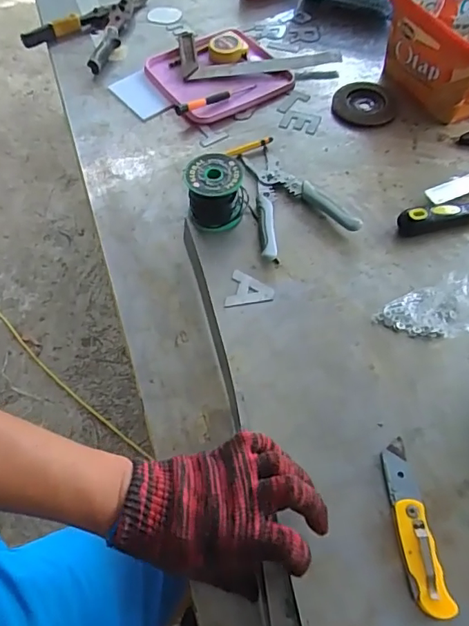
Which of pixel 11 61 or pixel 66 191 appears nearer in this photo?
pixel 66 191

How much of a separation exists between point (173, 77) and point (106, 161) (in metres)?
0.205

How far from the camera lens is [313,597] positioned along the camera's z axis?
0.421 meters

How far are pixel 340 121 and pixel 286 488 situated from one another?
56.8 cm

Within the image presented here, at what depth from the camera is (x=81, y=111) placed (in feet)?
2.551

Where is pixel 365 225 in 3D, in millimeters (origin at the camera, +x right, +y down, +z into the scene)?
(165, -111, 641)

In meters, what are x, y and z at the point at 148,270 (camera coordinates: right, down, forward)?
(-0.104, -0.051, 0.602)

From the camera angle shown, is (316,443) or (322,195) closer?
(316,443)

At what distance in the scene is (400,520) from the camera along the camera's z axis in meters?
0.450

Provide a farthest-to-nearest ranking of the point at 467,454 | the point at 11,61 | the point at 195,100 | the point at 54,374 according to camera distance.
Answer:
the point at 11,61
the point at 54,374
the point at 195,100
the point at 467,454

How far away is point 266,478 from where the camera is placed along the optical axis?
1.259ft

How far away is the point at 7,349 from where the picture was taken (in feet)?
4.620

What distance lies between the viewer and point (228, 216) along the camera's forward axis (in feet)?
2.053

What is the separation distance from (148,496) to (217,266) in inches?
11.96

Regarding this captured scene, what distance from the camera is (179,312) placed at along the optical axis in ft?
1.889

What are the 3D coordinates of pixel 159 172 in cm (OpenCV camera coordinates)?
(-10.6, -19.7, 69.6)

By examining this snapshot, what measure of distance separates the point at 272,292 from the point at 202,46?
1.628 feet

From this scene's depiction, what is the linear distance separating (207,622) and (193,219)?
1.408 feet

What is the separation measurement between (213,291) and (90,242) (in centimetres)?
113.8

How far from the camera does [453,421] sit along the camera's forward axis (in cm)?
50.2

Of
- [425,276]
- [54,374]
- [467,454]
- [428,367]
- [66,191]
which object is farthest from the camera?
[66,191]

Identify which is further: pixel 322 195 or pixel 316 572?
pixel 322 195

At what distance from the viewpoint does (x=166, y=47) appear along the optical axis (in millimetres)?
842
